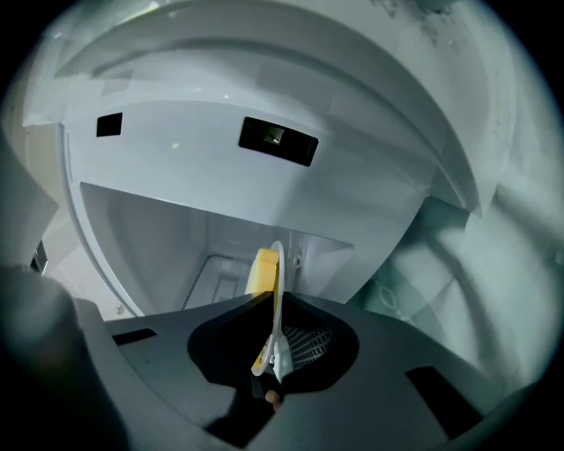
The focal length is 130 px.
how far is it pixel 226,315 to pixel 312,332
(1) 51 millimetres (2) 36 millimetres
1
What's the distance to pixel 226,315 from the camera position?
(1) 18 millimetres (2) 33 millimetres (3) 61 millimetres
3
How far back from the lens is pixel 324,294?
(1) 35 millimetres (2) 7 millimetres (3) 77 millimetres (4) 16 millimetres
3
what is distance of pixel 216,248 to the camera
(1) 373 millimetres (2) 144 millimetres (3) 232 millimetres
1
